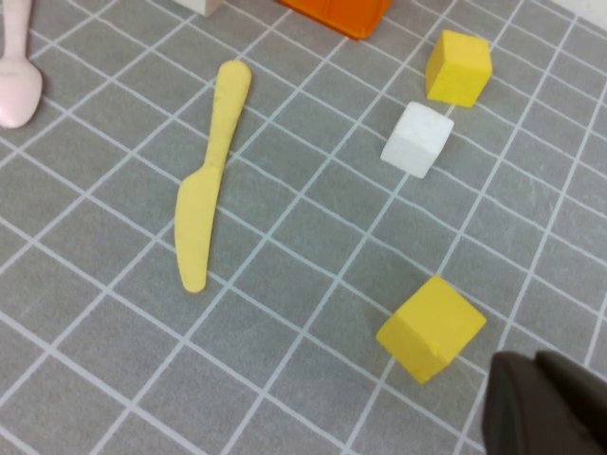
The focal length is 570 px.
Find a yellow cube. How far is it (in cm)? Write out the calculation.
Location: (429, 331)
Edges: (399, 360), (462, 297)
Apparent size = sqrt((462 - 399)^2 + (360 - 297)^2) = 89 px
Physical size: about 4.6 cm
Distance from the camera = focal length * physical size / apparent size = 570 * 4.6 / 89 = 29.5 cm
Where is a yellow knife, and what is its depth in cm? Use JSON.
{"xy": [199, 190], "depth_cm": 33.6}
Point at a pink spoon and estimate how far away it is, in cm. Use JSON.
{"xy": [20, 76], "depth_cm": 34.8}
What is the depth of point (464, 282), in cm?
34.2
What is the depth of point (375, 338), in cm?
31.0
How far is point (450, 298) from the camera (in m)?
0.29
